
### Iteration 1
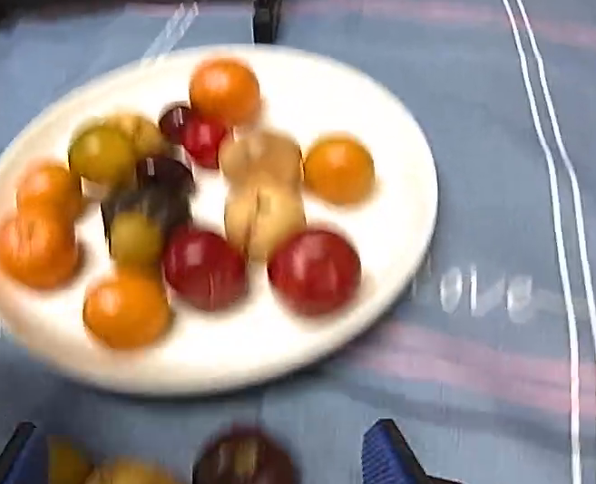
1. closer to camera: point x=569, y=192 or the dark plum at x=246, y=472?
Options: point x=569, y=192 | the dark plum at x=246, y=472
the dark plum at x=246, y=472
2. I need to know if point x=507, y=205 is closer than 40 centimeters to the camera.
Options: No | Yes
Yes

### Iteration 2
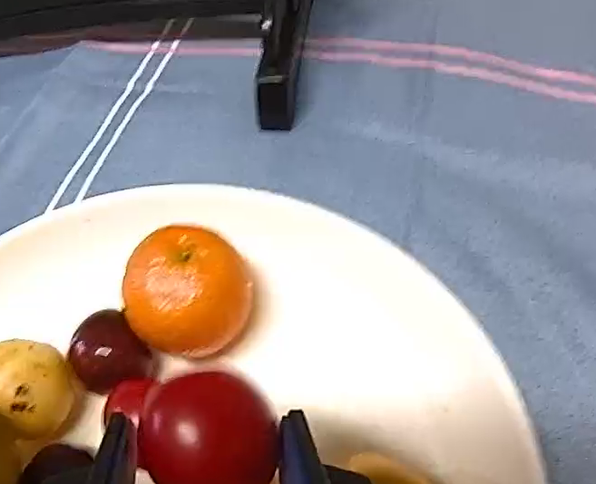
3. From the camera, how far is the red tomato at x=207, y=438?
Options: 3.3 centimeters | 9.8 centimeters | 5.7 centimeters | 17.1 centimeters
9.8 centimeters
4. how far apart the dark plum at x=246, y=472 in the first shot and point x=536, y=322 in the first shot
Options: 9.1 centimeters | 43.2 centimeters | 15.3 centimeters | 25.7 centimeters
15.3 centimeters
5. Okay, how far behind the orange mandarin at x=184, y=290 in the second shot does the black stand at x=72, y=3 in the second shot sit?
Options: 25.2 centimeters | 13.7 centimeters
13.7 centimeters
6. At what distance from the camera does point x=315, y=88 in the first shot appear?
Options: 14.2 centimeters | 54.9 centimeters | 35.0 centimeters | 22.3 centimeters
35.0 centimeters
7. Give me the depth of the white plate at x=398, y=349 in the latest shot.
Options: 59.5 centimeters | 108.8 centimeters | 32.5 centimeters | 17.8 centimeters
17.8 centimeters
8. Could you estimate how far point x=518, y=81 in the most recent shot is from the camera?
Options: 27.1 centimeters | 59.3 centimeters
27.1 centimeters
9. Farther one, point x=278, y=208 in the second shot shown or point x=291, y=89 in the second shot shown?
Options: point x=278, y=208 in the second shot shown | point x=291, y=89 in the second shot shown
point x=291, y=89 in the second shot shown
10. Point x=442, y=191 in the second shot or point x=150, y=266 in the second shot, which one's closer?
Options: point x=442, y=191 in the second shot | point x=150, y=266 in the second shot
point x=150, y=266 in the second shot
